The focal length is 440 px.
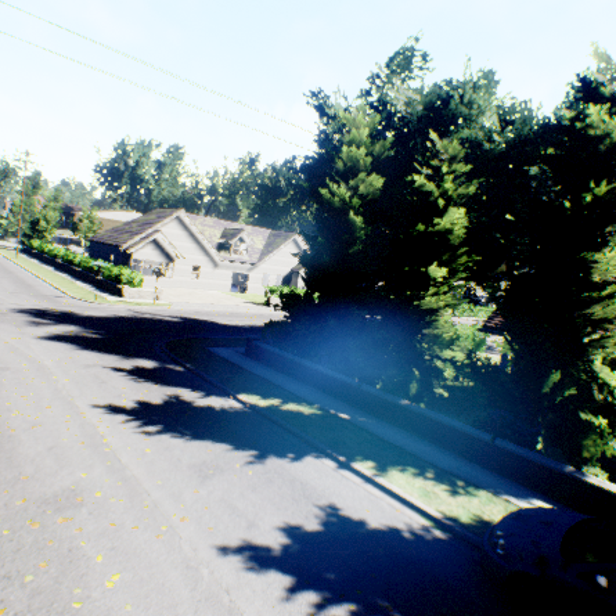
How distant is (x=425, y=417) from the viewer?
12862 mm

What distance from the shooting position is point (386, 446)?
11.7 metres

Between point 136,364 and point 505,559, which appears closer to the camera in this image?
point 505,559

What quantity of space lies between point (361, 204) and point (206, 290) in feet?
104

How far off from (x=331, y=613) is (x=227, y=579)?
149 cm

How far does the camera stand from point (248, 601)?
5.98 metres

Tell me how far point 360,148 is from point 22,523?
14652mm

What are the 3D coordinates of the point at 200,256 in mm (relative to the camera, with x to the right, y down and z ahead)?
(-11190, -5358, 45410)

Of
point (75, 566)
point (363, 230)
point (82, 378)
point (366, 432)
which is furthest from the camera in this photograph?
point (363, 230)

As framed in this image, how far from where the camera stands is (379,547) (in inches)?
299

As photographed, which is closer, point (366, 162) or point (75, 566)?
point (75, 566)

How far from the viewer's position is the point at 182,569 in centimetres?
635

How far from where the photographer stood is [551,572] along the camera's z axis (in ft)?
20.4

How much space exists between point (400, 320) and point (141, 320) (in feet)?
51.2

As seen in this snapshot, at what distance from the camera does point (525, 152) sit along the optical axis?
1685 cm

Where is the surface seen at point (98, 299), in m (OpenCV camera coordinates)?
(-13.65, -0.58, 28.63)

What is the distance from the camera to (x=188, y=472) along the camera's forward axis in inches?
354

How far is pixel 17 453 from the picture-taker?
8.69m

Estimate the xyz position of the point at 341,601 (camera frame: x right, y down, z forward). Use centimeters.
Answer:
(45, 404, 625)

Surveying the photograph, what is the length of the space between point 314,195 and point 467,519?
12194 mm

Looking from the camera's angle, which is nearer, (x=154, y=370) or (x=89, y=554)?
(x=89, y=554)

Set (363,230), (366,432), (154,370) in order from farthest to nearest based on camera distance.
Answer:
(363,230), (154,370), (366,432)

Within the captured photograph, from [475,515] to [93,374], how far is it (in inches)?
454
